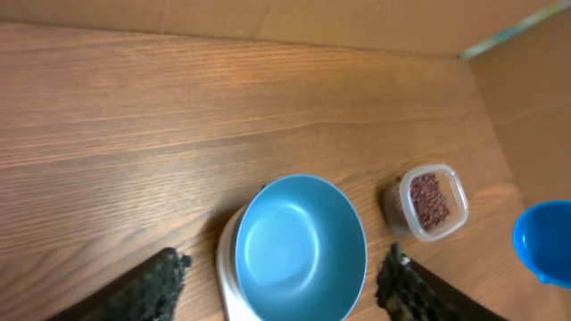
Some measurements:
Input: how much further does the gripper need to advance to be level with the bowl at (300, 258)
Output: Approximately 20.8 centimetres.
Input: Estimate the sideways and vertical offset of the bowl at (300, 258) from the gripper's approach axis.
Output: 1.8 centimetres to the right / 20.3 centimetres down.
